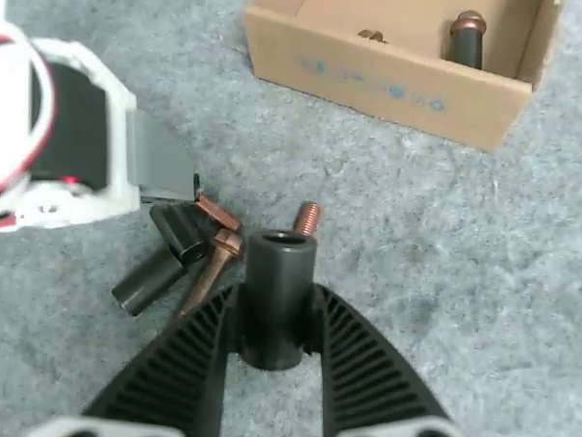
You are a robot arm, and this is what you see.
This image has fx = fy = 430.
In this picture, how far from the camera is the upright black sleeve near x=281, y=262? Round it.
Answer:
11 cm
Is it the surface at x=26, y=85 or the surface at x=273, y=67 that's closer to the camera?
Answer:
the surface at x=26, y=85
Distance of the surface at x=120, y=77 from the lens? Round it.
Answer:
28 cm
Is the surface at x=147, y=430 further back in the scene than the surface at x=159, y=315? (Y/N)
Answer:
N
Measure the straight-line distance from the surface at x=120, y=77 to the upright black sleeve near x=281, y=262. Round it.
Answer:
23 cm
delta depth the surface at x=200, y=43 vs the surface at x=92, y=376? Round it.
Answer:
8 cm
